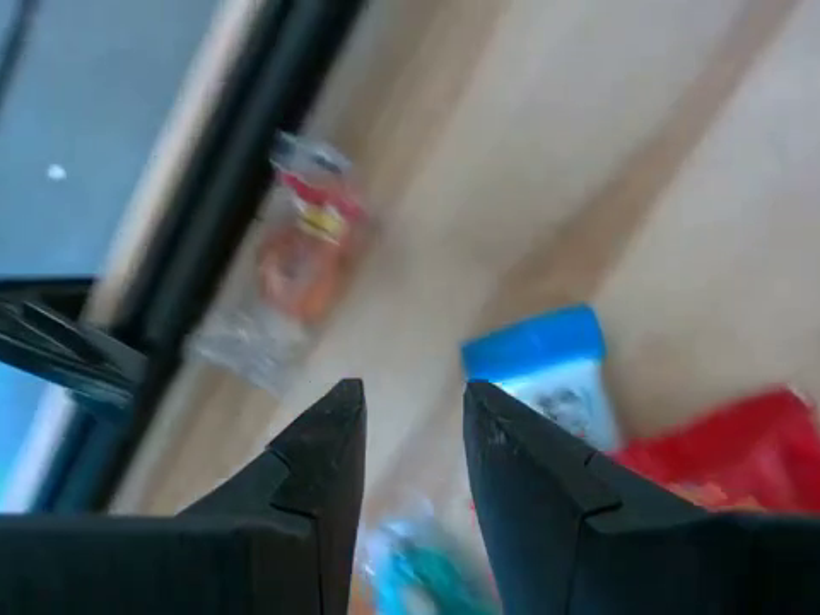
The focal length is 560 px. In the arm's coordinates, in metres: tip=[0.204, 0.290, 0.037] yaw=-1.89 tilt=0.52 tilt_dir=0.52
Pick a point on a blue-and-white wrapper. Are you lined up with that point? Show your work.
Blue-and-white wrapper: at (545, 368)
Spot straight below the gripper: (473, 380)
Error right in the image ≈ 0.019 m
Error up in the image ≈ 0.005 m
Image right, in the arm's axes = (cos(yaw), sin(yaw)) = (cos(-1.89), sin(-1.89)) = (-0.314, -0.949)
Image up, in the arm's axes = (-sin(yaw), cos(yaw)) = (0.949, -0.314)
Move = error right × image right + error up × image up = 0.019 × (-0.314, -0.949) + 0.005 × (0.949, -0.314) = (-0.001, -0.020) m
New position = tip + move = (0.204, 0.290) + (-0.001, -0.020) = (0.203, 0.270) m
Distance to move = √((-0.001)² + (-0.020)²) = 0.02002 m
Lined up (within 0.02 m)? 0.02002 ≥ 0.02, so no
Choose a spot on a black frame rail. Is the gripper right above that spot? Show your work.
Black frame rail: at (212, 188)
Spot straight below the gripper: (473, 380)
Error right in the image ≈ -0.072 m
Error up in the image ≈ 0.054 m
Image right, in the arm's axes = (cos(yaw), sin(yaw)) = (cos(-1.89), sin(-1.89)) = (-0.314, -0.949)
Image up, in the arm's axes = (-sin(yaw), cos(yaw)) = (0.949, -0.314)
Move = error right × image right + error up × image up = -0.072 × (-0.314, -0.949) + 0.054 × (0.949, -0.314) = (0.074, 0.051) m
New position = tip + move = (0.204, 0.290) + (0.074, 0.051) = (0.278, 0.341) m
Distance to move = √(0.074² + 0.051²) = 0.090 m
Lined up (within 0.02 m)? 0.090 ≥ 0.02, so no
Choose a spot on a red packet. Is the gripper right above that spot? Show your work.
Red packet: at (733, 453)
Spot straight below the gripper: (473, 380)
Error right in the image ≈ 0.060 m
Error up in the image ≈ -0.013 m
Image right, in the arm's axes = (cos(yaw), sin(yaw)) = (cos(-1.89), sin(-1.89)) = (-0.314, -0.949)
Image up, in the arm's axes = (-sin(yaw), cos(yaw)) = (0.949, -0.314)
Move = error right × image right + error up × image up = 0.060 × (-0.314, -0.949) + (-0.013) × (0.949, -0.314) = (-0.031, -0.053) m
New position = tip + move = (0.204, 0.290) + (-0.031, -0.053) = (0.173, 0.237) m
Distance to move = √((-0.031)² + (-0.053)²) = 0.061 m
Lined up (within 0.02 m)? 0.061 ≥ 0.02, so no
